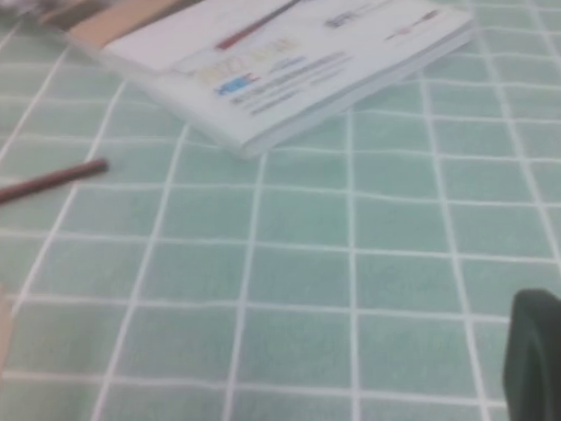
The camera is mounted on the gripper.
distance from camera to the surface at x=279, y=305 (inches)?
11.4 inches.

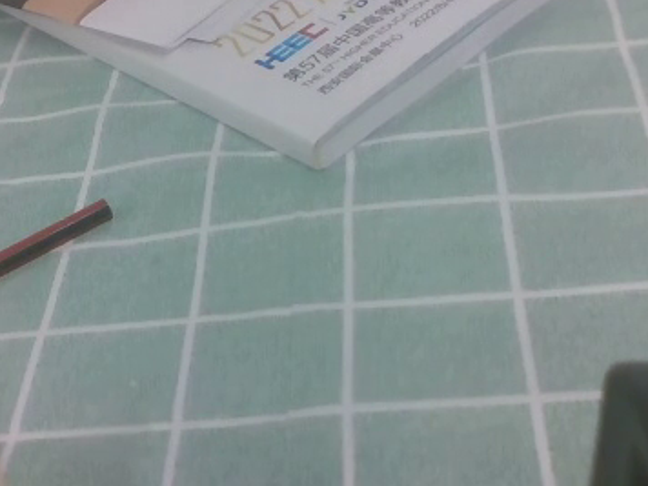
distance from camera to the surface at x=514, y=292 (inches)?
12.6 inches.

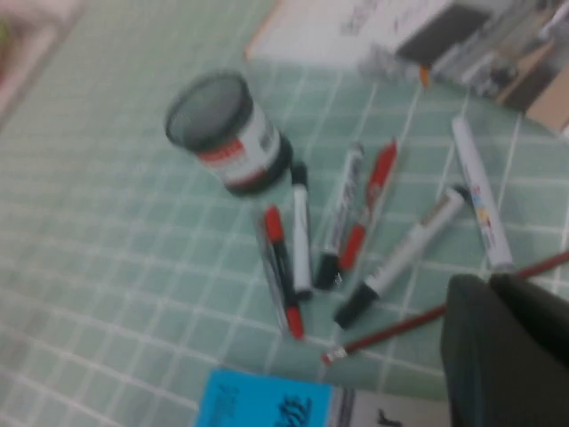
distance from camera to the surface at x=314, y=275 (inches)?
18.4 inches.

